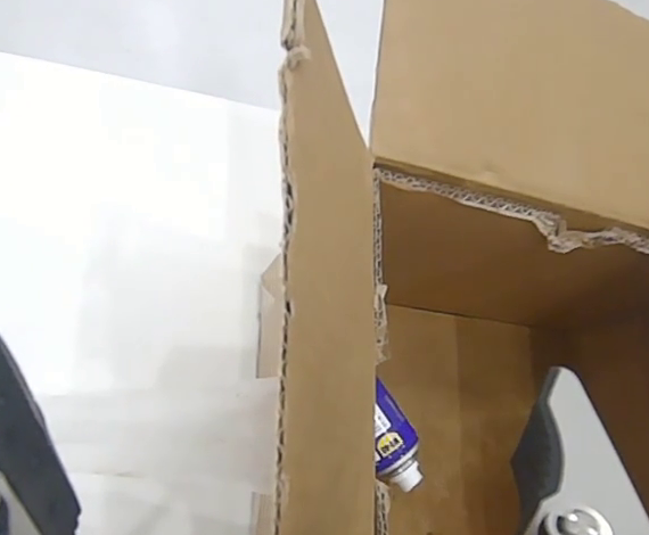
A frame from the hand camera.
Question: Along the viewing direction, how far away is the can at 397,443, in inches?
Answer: Roughly 13.2 inches from the viewpoint.

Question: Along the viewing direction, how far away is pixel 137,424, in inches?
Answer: Roughly 12.7 inches from the viewpoint.

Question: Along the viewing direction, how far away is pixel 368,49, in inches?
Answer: Roughly 56.2 inches from the viewpoint.

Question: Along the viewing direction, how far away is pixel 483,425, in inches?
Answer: Roughly 16.4 inches from the viewpoint.

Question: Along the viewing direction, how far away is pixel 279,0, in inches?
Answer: Roughly 53.8 inches from the viewpoint.

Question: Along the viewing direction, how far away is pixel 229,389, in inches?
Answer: Roughly 14.0 inches from the viewpoint.

